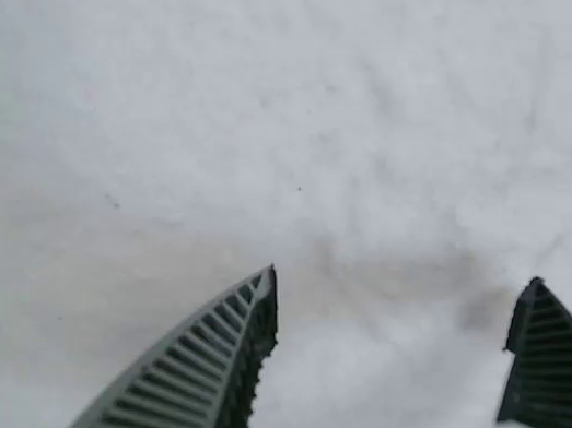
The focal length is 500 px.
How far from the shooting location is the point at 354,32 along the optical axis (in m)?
0.11

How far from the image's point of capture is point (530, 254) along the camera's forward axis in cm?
12.3

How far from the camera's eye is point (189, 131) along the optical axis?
0.12 metres

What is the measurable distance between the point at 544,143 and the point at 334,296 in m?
0.06

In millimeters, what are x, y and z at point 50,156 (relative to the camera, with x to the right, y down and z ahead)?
(-56, -14, 121)

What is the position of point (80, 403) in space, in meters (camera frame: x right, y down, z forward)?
(-0.059, 0.054, 0.148)

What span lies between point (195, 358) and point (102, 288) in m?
0.05

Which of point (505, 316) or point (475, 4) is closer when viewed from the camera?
point (475, 4)

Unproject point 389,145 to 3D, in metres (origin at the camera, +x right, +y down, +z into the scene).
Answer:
(0.024, -0.016, 0.116)

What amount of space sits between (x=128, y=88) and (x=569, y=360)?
107mm

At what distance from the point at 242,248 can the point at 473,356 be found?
0.07m

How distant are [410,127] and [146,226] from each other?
0.228 ft

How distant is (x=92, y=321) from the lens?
137mm

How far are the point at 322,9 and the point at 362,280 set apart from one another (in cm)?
6.7

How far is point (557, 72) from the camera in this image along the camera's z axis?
0.11 meters

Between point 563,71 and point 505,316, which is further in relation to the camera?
point 505,316

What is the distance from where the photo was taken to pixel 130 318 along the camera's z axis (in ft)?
0.45

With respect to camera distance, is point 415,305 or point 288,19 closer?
point 288,19

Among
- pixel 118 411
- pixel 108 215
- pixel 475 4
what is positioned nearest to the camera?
pixel 118 411

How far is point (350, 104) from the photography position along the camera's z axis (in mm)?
113

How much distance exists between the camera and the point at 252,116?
115 millimetres

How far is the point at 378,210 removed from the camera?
12.2 centimetres

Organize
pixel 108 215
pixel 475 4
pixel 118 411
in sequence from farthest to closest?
pixel 108 215 → pixel 475 4 → pixel 118 411
